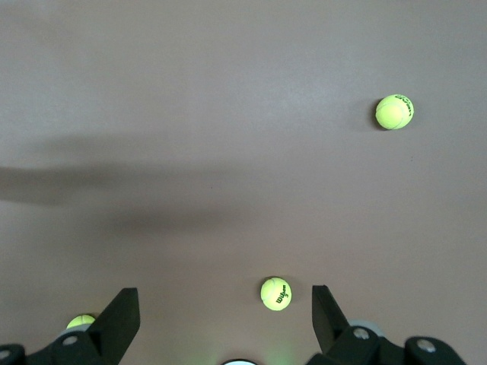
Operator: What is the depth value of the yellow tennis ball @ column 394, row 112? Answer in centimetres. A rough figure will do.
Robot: Approx. 55 cm.
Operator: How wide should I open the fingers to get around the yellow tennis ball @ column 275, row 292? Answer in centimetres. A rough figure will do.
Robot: Approx. 7 cm.
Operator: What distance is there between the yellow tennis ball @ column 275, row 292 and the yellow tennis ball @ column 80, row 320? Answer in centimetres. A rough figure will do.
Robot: Approx. 48 cm.
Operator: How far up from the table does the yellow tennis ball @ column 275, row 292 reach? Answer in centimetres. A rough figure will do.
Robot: Approx. 5 cm.
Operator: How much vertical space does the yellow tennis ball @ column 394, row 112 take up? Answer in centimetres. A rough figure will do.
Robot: Approx. 6 cm.
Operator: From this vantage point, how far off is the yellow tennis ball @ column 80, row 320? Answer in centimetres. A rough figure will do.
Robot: Approx. 70 cm.
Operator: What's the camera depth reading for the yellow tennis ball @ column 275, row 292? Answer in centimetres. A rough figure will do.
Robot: Approx. 64 cm.
